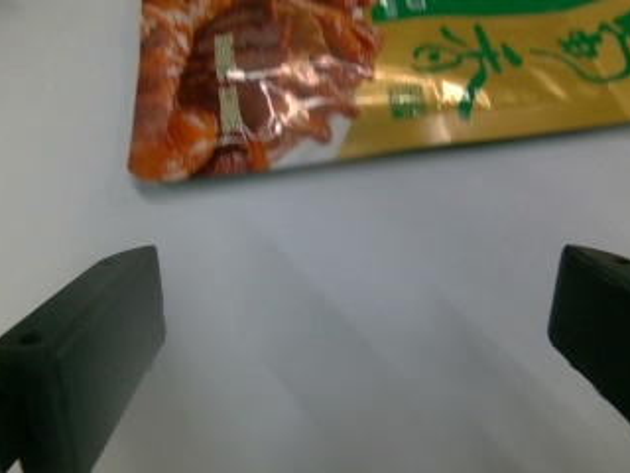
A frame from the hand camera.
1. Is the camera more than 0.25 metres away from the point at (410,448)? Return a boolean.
false
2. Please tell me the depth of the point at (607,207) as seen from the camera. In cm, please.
about 13.8 centimetres
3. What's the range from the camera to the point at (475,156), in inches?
about 5.9 inches
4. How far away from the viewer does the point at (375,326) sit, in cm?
about 12.6 centimetres
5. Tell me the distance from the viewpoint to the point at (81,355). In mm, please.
about 64 millimetres
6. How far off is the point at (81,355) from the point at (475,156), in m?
about 0.134 metres
